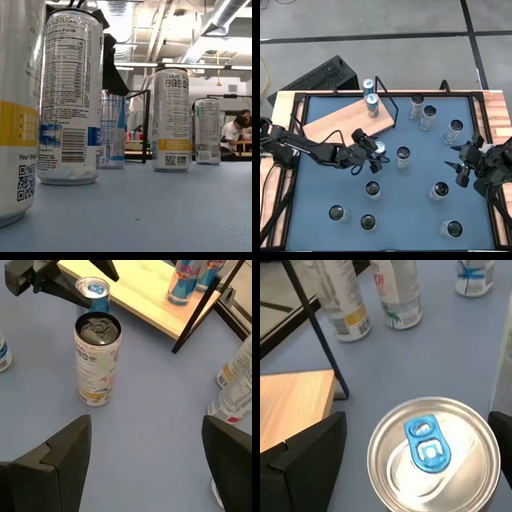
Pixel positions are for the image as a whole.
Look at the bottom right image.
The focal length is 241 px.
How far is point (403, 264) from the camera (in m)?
0.285
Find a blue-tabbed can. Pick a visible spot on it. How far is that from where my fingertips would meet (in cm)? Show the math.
Where the fingertips would meet: pixel (417, 423), depth ≈ 11.0 cm
Blue-tabbed can: pixel (431, 461), depth ≈ 9.2 cm
Forward = object depth − fingertip depth = 9.2 − 11.0 = -1.8 cm
Right of the fingertips ≈ 0.4 cm
Down from the fingertips ≈ 1.2 cm
Distance = √(forward² + right² + down²) = √((-1.8)² + 0.4² + 1.2²) = 2.2 cm
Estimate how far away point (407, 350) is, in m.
0.330
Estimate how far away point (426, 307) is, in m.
0.391
